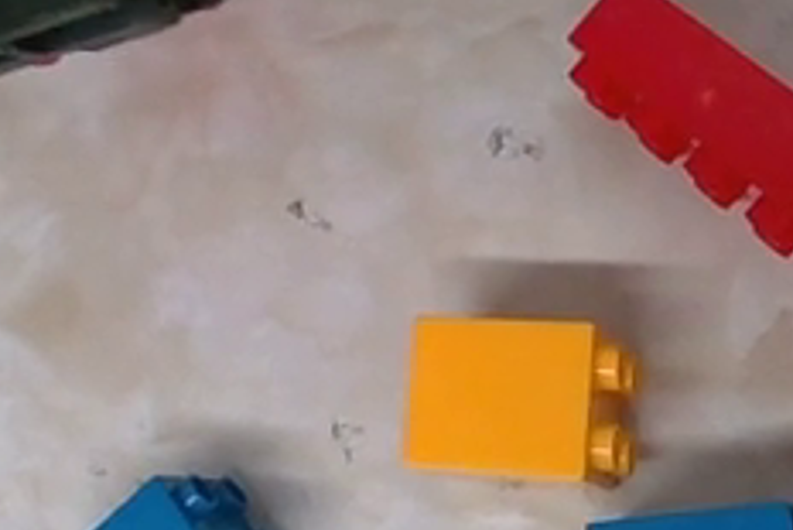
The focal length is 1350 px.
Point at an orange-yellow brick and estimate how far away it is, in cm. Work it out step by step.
Location: (517, 401)
Edge pixels: (403, 393), (632, 404)
Span in the image = sqrt((632 - 403)^2 + (404 - 393)^2) = 229 px
Actual span: about 4.8 cm
Distance = focal length * actual span / span in the image = 1350 * 4.8 / 229 = 28.3 cm
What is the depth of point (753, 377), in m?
0.283
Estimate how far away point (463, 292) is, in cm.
31.4
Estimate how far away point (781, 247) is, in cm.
27.1
